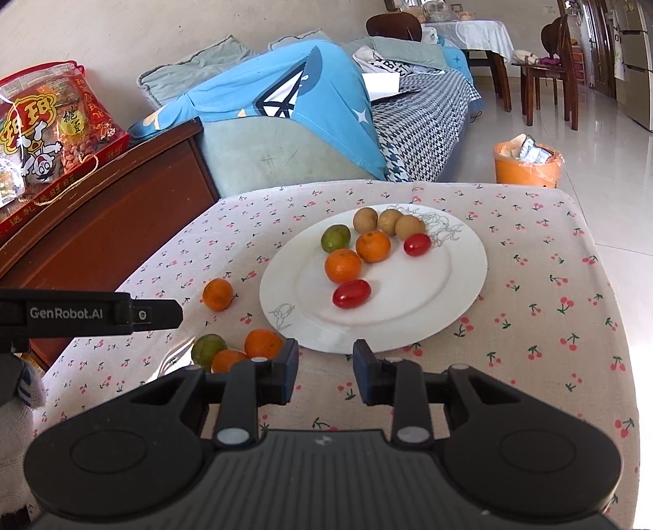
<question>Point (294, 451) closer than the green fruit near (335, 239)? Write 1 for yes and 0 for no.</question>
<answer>1</answer>
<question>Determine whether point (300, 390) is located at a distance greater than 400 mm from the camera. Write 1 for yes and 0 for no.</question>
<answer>0</answer>
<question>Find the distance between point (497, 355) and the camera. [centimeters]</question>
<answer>Looks like 17.3 cm.</answer>
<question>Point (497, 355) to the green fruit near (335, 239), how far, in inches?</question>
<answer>Best guess: 7.2 in.</answer>
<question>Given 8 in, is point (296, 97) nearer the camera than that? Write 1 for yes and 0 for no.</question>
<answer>0</answer>
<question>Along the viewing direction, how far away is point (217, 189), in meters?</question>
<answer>I'd say 0.568 m.</answer>
